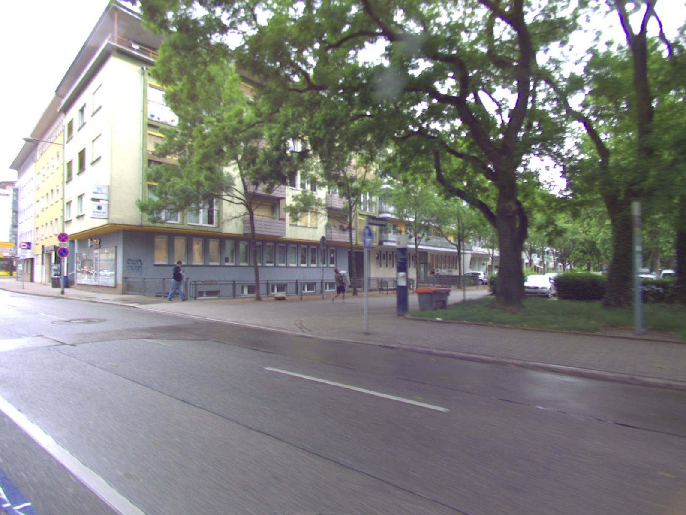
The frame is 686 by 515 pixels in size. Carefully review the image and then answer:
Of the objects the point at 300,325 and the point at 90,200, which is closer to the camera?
the point at 300,325

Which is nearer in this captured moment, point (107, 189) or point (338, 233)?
point (107, 189)

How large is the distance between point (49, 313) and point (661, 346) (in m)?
17.3

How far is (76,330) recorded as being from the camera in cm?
1041

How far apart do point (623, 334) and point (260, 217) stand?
24.1m

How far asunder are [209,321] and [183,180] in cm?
970

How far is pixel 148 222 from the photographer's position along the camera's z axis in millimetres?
23876

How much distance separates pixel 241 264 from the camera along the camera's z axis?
1222 inches

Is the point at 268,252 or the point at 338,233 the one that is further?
the point at 338,233

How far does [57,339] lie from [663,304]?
18.1 metres

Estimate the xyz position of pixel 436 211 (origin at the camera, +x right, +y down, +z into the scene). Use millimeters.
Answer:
(6242, -3008, 28857)

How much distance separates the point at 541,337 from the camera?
948 centimetres

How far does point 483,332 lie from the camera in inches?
399

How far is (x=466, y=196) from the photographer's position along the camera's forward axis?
1835 centimetres

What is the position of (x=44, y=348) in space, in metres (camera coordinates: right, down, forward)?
(-5.66, 1.68, 7.91)

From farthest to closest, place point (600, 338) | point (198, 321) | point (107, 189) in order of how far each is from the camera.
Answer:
1. point (107, 189)
2. point (198, 321)
3. point (600, 338)

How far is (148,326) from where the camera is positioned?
11521 millimetres

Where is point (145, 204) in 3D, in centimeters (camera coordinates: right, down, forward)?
(-931, -245, 1982)

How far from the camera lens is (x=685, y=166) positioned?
9652mm

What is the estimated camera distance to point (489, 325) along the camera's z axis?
430 inches

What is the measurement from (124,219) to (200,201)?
7540 millimetres

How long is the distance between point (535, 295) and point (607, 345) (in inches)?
381

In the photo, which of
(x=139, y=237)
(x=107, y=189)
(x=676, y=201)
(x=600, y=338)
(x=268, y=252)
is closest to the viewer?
(x=600, y=338)
